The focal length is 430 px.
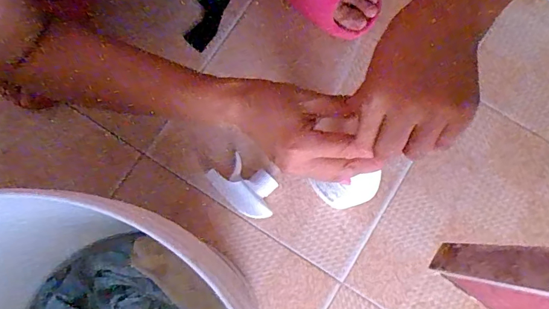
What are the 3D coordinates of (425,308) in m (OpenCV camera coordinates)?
(0.184, 0.188, 0.522)

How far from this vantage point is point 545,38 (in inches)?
23.06

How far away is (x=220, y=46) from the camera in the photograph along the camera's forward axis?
57.5 centimetres

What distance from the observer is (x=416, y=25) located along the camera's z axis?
27.9 centimetres

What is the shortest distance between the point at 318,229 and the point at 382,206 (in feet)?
0.28

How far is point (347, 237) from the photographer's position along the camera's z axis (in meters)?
0.54

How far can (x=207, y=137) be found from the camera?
0.56 m

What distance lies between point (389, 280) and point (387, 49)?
0.34 m

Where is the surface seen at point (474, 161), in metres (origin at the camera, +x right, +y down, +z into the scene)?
(0.261, 0.009, 0.557)

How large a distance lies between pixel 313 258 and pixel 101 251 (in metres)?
0.25

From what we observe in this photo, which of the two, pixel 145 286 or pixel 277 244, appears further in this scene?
pixel 277 244

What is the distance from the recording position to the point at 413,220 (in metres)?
0.54

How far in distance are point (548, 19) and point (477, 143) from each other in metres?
0.21

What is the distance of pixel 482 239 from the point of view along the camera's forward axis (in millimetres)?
534

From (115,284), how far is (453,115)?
38.5 cm

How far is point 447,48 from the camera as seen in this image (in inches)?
10.79

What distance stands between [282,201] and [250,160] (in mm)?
67

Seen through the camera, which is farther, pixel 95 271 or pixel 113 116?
pixel 113 116

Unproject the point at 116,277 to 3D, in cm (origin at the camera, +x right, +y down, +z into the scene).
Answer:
(-17.3, 13.5, 46.8)

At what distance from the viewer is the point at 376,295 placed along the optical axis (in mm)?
521

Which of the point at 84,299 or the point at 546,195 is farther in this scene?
the point at 546,195
